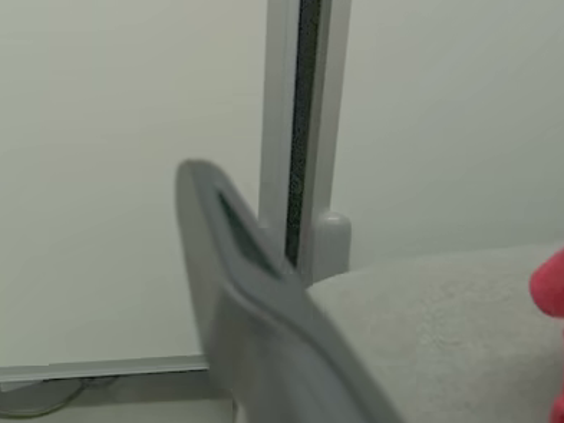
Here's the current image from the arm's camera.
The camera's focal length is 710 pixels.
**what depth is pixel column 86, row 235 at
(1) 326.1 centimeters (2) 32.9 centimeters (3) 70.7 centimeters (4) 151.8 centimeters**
3

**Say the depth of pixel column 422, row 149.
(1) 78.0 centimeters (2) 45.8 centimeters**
1

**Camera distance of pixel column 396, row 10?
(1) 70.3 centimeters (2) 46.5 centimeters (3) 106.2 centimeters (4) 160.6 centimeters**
1

